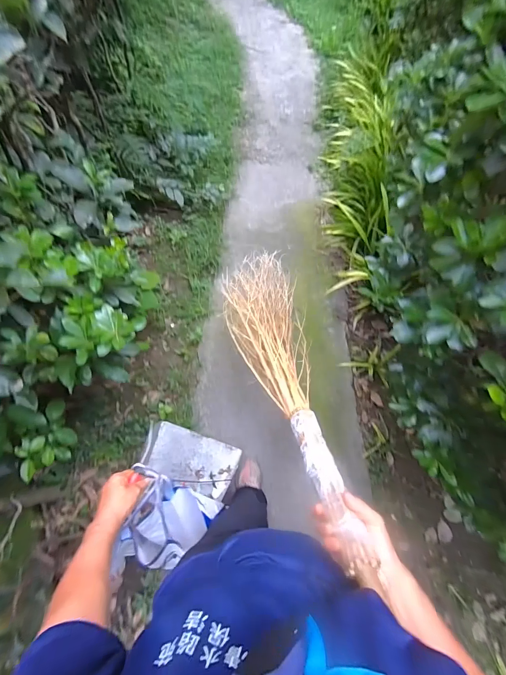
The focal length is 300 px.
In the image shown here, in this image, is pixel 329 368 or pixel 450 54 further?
pixel 329 368

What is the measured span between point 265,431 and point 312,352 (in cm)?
44.5

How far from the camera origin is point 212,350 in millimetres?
1477

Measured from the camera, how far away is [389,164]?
0.937 meters

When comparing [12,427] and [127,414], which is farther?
[127,414]

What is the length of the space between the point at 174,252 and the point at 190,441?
1.084 metres

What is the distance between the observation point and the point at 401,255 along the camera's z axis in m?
0.816

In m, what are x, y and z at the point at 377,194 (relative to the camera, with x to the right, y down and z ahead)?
(0.578, -0.664, 1.400)

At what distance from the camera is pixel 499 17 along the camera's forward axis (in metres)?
0.407

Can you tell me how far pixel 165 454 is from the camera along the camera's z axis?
1167 millimetres

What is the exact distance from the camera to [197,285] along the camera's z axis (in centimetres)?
162.3

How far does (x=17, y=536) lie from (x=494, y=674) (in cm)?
188.0

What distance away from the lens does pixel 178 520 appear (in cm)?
84.2

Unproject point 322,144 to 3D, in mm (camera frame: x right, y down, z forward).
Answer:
(512, -1413, 2216)

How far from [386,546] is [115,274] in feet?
2.755

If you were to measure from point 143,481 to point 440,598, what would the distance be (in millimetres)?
1283

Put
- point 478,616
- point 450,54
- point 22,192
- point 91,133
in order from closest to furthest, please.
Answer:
point 450,54 < point 22,192 < point 478,616 < point 91,133

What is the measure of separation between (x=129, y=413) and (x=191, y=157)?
156.6 centimetres

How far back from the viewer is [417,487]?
127.8cm

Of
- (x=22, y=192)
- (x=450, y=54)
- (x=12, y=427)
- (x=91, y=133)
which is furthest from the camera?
(x=91, y=133)

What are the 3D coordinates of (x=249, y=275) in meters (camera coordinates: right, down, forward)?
(-0.011, -0.208, 1.009)

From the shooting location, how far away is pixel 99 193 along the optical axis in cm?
90.0
